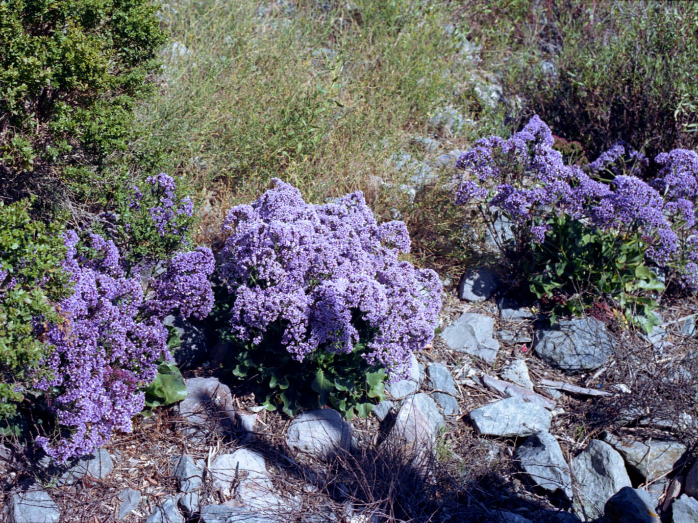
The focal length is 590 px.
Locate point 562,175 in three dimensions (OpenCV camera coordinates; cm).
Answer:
(165, -67, 458)

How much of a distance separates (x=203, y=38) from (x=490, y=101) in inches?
135

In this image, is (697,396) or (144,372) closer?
(144,372)

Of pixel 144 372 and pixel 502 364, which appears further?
pixel 502 364

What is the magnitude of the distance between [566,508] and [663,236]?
7.23ft

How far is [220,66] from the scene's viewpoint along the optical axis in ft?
18.5

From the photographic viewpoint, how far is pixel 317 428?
11.6 feet

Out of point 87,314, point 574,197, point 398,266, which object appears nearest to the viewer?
point 87,314

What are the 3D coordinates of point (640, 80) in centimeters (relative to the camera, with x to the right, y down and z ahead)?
(294, -183, 598)

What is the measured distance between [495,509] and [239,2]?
5863 millimetres

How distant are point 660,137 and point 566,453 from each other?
3.48 m

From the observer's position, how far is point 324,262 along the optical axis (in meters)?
3.58

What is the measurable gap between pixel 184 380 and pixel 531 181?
4087 millimetres

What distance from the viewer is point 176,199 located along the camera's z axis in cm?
364

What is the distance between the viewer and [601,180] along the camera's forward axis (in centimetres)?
581

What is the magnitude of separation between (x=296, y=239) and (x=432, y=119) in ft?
12.3

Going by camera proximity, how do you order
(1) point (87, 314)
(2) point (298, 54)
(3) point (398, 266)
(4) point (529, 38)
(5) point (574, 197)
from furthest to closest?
(4) point (529, 38) → (2) point (298, 54) → (5) point (574, 197) → (3) point (398, 266) → (1) point (87, 314)

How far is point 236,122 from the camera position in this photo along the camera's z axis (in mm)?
5315

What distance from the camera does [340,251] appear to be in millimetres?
3703

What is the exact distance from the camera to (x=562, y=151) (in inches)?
218

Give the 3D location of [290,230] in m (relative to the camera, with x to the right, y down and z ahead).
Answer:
(-0.35, -0.18, 3.46)

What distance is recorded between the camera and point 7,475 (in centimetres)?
296

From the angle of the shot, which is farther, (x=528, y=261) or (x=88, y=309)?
(x=528, y=261)
